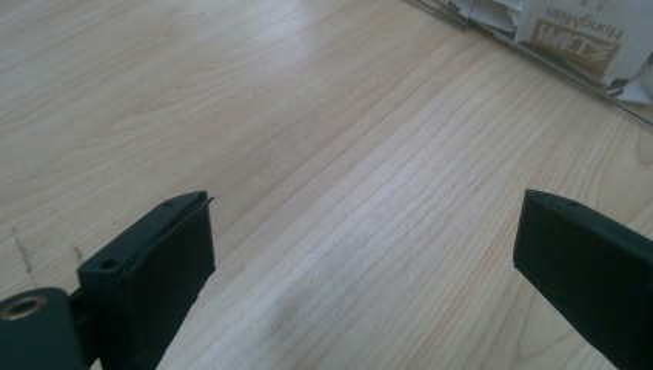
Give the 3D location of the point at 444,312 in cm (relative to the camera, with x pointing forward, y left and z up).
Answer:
(14.6, -5.1, -5.5)

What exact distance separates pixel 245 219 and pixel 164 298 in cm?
10.0

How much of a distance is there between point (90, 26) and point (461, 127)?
273mm

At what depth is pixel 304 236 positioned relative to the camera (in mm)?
164

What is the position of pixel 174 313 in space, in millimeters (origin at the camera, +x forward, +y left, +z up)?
(74, 34, -29)

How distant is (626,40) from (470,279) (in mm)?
147

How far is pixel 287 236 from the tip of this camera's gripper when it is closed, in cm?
6.1

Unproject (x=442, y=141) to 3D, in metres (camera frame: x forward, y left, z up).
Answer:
(0.188, -0.065, 0.025)

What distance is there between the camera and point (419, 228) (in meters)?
0.164

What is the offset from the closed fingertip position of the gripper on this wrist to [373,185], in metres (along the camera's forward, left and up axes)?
(0.062, -0.015, 0.007)

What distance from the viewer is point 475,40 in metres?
0.225

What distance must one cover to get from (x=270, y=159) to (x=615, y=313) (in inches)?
6.07

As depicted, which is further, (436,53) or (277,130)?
(436,53)

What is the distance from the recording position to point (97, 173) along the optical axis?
0.186 m

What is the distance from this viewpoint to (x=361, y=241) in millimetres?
162

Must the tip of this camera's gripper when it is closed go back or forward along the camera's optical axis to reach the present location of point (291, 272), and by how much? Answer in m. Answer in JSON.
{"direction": "forward", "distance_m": 0.042}

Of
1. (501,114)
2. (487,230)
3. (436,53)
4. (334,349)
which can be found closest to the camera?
(334,349)

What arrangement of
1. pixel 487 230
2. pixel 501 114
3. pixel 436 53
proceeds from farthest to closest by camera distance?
1. pixel 436 53
2. pixel 501 114
3. pixel 487 230

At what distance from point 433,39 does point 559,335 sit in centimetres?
18.7

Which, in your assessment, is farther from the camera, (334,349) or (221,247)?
(221,247)

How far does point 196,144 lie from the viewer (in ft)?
0.632

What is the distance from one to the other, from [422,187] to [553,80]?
11.6cm

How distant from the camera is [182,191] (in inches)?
7.02

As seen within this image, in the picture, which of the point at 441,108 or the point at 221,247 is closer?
the point at 221,247

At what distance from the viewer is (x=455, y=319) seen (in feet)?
0.472

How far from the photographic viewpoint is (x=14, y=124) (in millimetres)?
205

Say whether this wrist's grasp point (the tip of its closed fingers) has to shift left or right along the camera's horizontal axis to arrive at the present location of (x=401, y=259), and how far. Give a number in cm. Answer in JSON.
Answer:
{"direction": "right", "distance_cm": 2.5}
